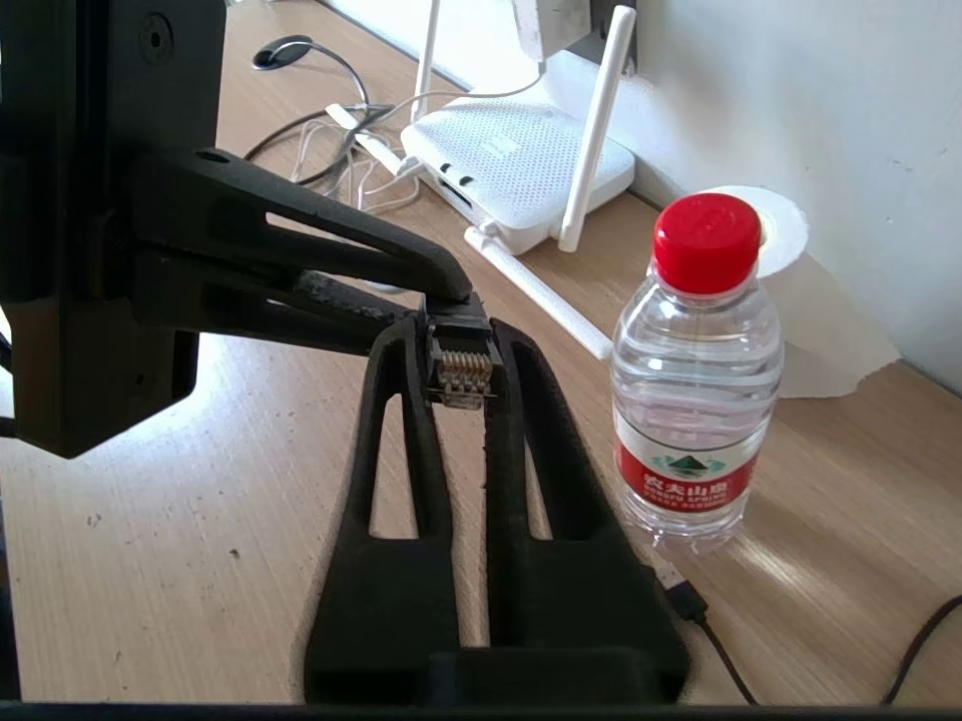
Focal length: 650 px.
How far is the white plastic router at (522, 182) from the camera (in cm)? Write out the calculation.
Real size ≈ 16.3 cm
Opposite edges: (426, 182), (629, 183)
Size in the image = √((629 - 426)² + (183 - 182)²) = 203 px
Depth = focal length × real size / size in the image = 650 × 16.3 / 203 = 52.2 cm
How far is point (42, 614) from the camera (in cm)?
42.7
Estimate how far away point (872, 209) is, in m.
0.361
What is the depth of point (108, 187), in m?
0.140
